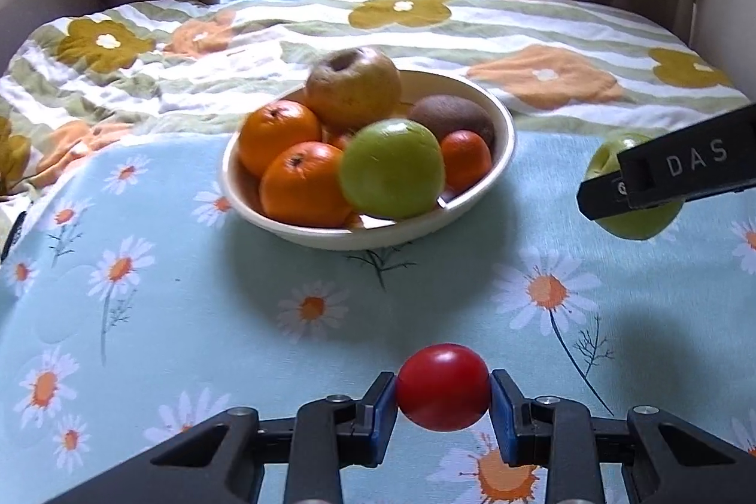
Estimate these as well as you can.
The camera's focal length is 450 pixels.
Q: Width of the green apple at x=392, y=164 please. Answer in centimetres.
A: Close to 5 cm.
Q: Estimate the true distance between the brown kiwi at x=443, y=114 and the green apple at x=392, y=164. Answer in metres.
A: That's roughly 0.09 m.
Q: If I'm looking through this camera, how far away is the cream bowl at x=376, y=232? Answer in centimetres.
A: 22 cm.
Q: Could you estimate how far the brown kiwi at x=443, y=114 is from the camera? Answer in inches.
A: Maybe 11 in.
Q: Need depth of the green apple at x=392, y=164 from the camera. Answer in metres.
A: The green apple at x=392, y=164 sits about 0.21 m away.
